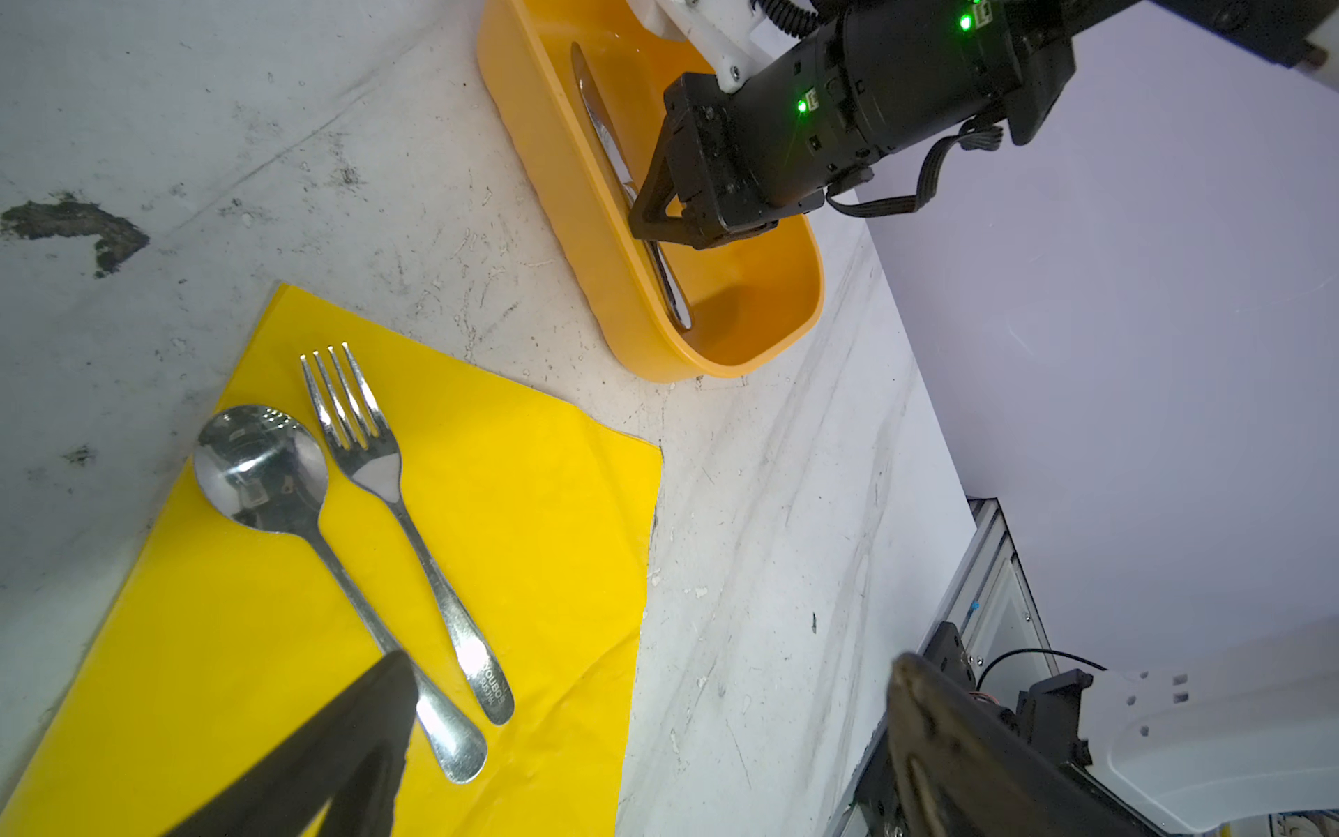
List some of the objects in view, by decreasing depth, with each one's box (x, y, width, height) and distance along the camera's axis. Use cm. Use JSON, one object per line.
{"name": "orange plastic container", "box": [478, 0, 346, 382], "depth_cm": 35.2}
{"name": "silver knife", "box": [571, 42, 122, 289], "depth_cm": 31.0}
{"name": "silver fork", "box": [301, 342, 214, 383], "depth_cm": 19.7}
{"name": "silver spoon", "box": [193, 405, 294, 379], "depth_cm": 16.6}
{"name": "yellow napkin", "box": [0, 287, 660, 550], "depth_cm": 16.2}

